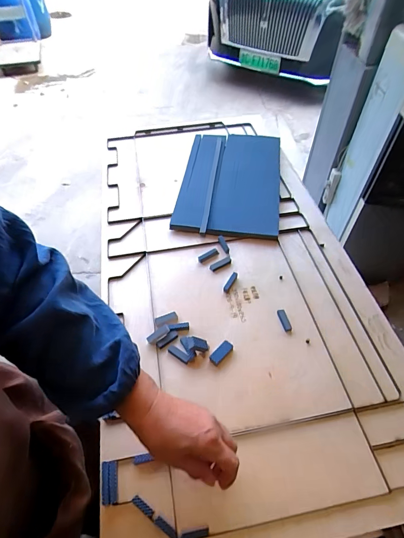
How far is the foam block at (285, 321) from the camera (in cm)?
53.6
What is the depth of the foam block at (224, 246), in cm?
64.1
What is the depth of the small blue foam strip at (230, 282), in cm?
58.1
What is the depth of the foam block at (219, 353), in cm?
50.2
